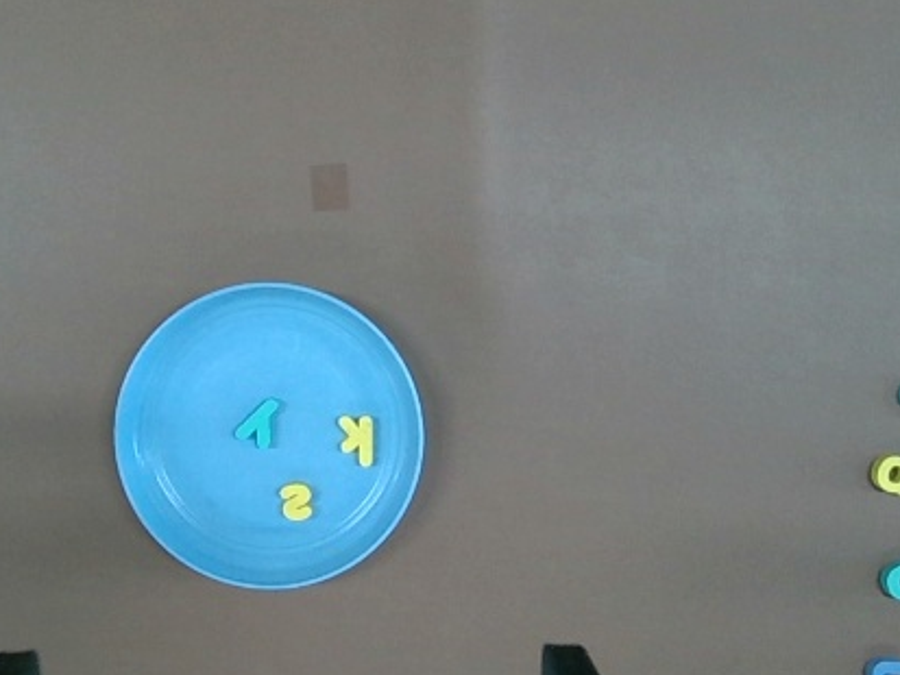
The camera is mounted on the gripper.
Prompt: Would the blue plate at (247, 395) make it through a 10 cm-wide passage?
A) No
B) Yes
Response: A) No

